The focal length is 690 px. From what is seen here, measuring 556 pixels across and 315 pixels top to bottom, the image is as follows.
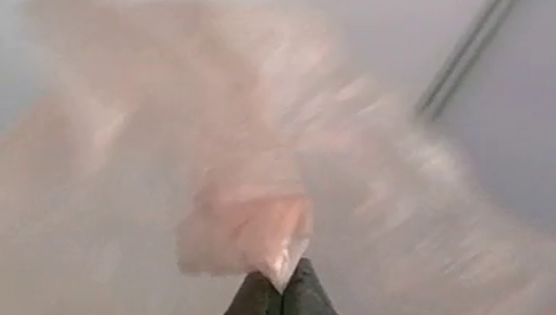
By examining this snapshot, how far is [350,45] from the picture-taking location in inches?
34.91

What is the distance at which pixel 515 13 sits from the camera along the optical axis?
997 mm

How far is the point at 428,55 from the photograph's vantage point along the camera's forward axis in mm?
997

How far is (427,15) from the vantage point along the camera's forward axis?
930 millimetres

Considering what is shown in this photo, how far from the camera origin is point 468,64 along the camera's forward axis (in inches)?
40.75

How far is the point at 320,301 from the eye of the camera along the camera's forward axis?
11.2 cm

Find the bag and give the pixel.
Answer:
[250, 226]

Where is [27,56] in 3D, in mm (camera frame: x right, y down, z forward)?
(-244, -98, 679)

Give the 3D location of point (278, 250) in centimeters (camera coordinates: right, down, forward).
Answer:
(0.0, 1.8, 13.5)

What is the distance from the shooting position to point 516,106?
981 millimetres

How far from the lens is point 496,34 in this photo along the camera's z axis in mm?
1015
